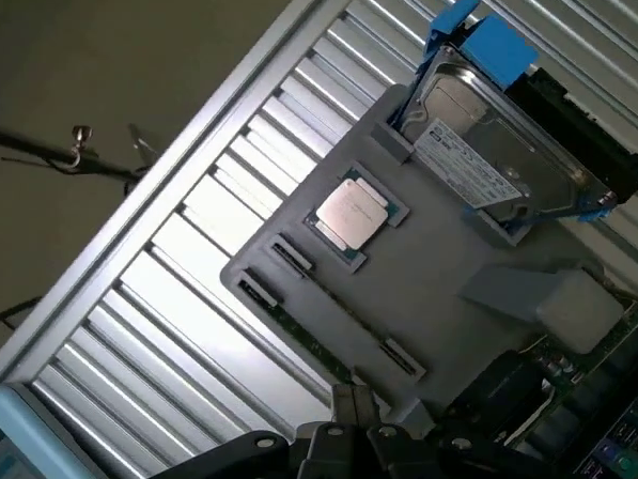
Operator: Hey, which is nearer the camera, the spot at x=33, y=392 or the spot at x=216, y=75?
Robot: spot at x=33, y=392
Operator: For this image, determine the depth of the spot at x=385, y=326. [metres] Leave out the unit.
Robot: 0.318
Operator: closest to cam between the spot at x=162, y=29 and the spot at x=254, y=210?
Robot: spot at x=254, y=210
